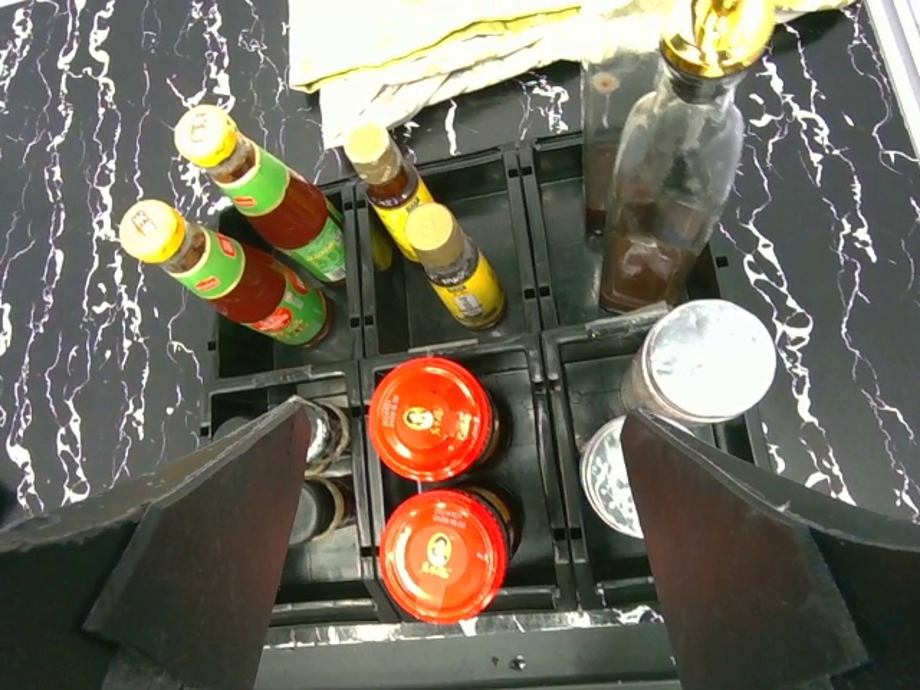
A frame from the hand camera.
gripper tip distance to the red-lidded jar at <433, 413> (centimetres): 14.6
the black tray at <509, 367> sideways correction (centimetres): 3.2 right
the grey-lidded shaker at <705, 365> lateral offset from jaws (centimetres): 11.4 right
